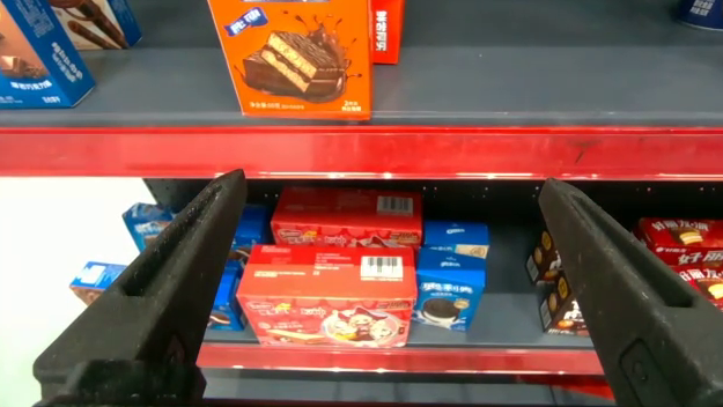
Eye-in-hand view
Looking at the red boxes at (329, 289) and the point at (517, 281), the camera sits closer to the red boxes at (329, 289).
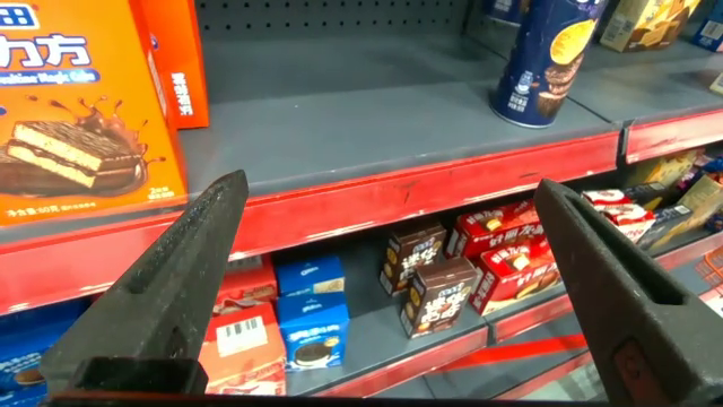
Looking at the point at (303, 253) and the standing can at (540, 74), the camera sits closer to the standing can at (540, 74).
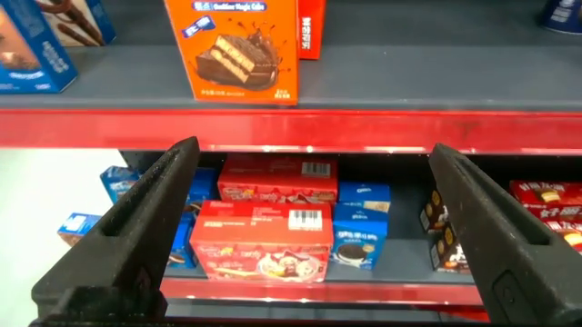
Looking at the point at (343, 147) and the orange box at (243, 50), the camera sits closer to the orange box at (243, 50).
